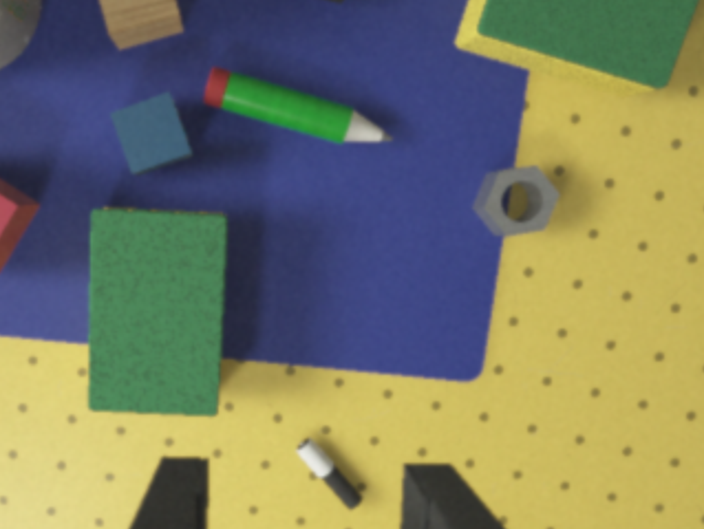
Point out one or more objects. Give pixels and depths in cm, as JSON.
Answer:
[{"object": "battery", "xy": [329, 472], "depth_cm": 37.9}, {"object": "sponge", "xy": [155, 311], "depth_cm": 32.8}, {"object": "marker", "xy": [288, 109], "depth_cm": 34.8}, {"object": "nut", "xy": [535, 201], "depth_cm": 38.5}, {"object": "cube", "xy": [151, 135], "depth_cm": 32.6}]

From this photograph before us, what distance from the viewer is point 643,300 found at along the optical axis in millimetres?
411

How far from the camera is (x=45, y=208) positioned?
1.140 feet

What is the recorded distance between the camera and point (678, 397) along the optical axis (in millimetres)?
420

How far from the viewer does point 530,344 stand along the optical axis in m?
0.403

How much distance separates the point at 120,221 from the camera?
0.321 meters

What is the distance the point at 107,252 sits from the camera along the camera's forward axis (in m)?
0.321

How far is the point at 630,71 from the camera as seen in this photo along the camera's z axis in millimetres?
359
